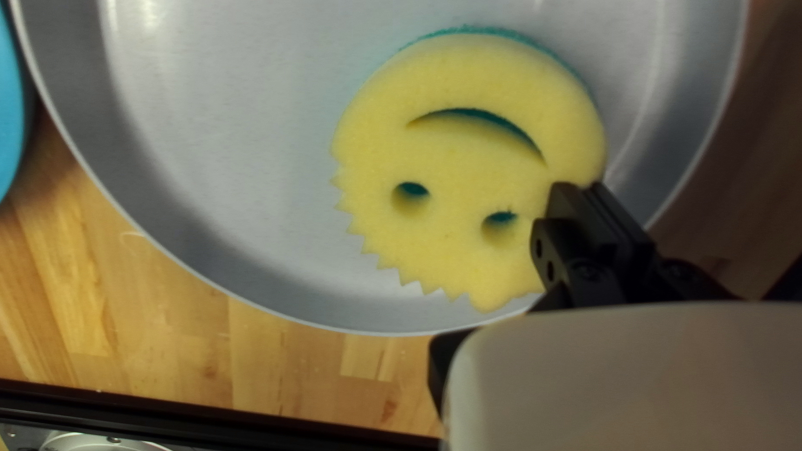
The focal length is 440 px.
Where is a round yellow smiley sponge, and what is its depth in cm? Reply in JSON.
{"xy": [469, 127], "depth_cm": 14.9}
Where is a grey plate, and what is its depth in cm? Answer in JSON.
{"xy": [199, 88], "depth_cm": 18.4}
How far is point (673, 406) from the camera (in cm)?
6.3
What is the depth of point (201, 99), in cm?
18.7
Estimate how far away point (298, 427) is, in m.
0.324
